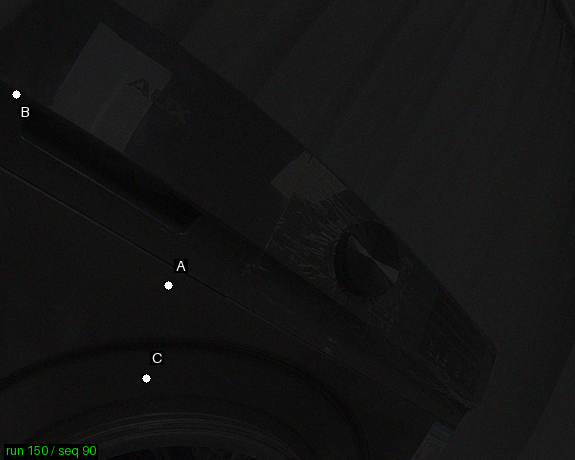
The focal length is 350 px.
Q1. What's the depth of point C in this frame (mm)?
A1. Point C lies at roughly 218 millimetres from the camera.

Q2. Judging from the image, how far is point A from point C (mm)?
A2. The actual distance between point A and point C is close to 73 millimetres.

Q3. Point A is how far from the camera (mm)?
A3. The camera sees point A at a depth of 213 millimetres.

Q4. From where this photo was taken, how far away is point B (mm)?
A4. Point B appears at a camera distance of 162 millimetres.

